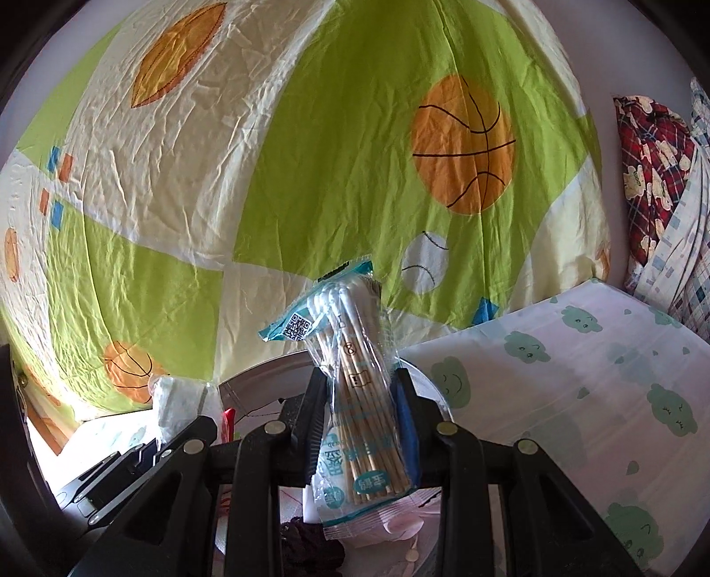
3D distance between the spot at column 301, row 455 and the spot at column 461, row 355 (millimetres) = 258
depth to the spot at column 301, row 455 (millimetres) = 70
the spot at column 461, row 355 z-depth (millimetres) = 291
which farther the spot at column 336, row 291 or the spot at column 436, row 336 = spot at column 436, row 336
